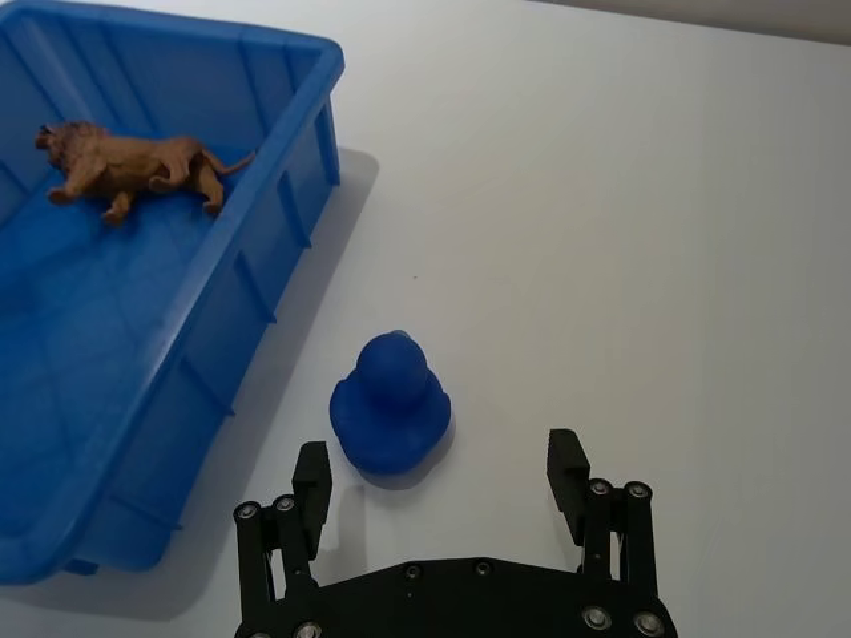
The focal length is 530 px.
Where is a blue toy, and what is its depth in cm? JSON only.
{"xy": [391, 411], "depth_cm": 19.0}
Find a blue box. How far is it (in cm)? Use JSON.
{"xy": [134, 324], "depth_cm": 24.4}
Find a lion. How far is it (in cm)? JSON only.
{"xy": [104, 165], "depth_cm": 26.1}
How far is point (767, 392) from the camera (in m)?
0.23
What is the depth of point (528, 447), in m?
0.22
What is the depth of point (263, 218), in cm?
21.6
